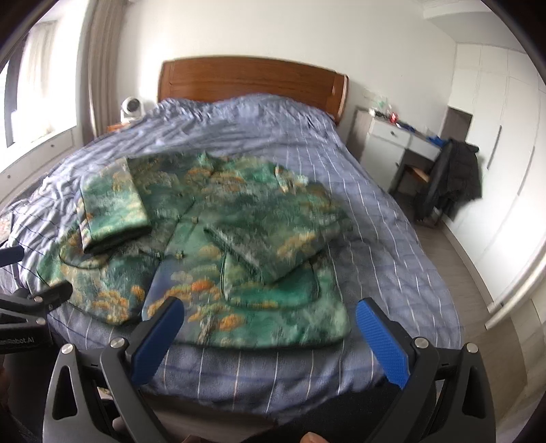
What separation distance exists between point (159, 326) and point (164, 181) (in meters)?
0.513

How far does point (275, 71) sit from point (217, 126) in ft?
3.023

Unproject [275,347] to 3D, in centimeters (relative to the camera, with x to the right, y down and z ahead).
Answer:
(0.8, 13.1, 22.4)

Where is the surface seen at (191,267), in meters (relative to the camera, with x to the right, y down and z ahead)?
(-0.113, 0.046, 0.293)

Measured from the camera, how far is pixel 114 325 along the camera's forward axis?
0.710 feet

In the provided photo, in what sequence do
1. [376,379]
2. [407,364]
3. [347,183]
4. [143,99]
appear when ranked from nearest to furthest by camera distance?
[407,364], [376,379], [347,183], [143,99]

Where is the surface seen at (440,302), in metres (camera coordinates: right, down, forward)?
(0.354, 0.134, 0.307)

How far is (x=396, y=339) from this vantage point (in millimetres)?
70

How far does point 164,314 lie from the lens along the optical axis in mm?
88

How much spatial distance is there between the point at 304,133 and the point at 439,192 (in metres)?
1.269

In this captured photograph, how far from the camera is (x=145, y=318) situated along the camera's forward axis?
222 millimetres

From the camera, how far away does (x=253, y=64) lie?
4.596ft

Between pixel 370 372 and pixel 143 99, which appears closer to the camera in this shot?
pixel 370 372

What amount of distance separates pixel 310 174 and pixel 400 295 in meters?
0.485

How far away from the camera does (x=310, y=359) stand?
0.247m

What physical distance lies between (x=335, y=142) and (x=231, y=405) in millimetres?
1361

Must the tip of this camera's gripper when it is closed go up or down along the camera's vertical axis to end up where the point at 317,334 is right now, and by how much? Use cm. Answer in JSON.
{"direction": "down", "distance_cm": 8.4}

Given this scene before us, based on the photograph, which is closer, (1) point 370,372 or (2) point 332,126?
(1) point 370,372

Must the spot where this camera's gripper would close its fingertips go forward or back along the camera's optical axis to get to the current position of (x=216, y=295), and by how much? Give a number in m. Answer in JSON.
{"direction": "forward", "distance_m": 0.136}

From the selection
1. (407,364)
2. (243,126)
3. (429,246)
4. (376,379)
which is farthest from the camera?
(429,246)

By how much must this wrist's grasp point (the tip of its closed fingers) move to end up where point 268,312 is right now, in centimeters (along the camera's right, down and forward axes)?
(-0.1, 6.1, 12.6)

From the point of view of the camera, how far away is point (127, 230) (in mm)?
307

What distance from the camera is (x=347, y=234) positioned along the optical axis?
0.454m

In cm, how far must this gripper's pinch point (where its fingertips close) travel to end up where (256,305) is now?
14.2

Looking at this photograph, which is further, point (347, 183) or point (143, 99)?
point (143, 99)

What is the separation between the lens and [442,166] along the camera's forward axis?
3.977 feet

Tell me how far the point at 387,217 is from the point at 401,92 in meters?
2.041
